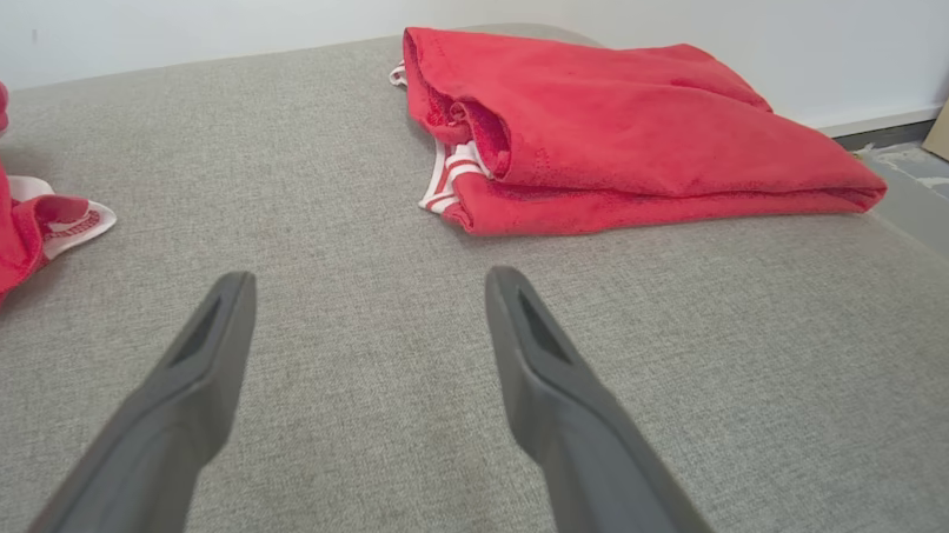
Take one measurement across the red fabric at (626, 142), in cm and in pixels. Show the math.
True span ≈ 20.9 cm
Endpoints: (426, 130), (853, 157)
Span in the image = √((853 − 426)² + (157 − 130)²) = 428 px
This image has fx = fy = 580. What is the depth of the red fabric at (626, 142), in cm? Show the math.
Distance = focal length × true span ÷ span in the image = 580 × 20.9 ÷ 428 = 28.3 cm
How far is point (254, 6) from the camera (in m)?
0.593
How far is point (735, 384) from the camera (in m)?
0.198
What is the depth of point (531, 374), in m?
0.087
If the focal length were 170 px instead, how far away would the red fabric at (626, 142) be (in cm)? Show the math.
Distance = focal length × true span ÷ span in the image = 170 × 20.9 ÷ 428 = 8.3 cm
